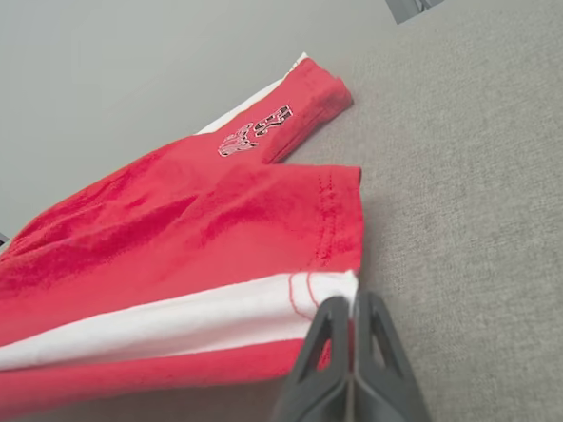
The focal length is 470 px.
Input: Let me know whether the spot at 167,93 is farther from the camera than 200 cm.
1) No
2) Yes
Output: 1) No
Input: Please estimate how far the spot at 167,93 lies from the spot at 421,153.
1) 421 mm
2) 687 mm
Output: 2) 687 mm
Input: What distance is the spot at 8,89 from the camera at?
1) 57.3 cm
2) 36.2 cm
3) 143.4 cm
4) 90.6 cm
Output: 4) 90.6 cm
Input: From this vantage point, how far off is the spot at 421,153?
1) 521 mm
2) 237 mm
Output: 2) 237 mm
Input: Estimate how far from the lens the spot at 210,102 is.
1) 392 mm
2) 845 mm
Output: 2) 845 mm
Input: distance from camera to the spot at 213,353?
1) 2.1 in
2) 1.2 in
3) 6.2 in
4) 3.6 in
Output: 3) 6.2 in
